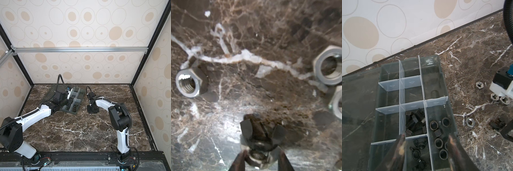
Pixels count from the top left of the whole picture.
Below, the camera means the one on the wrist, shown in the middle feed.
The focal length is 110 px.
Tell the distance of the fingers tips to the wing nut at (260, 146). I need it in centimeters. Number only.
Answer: 1.1
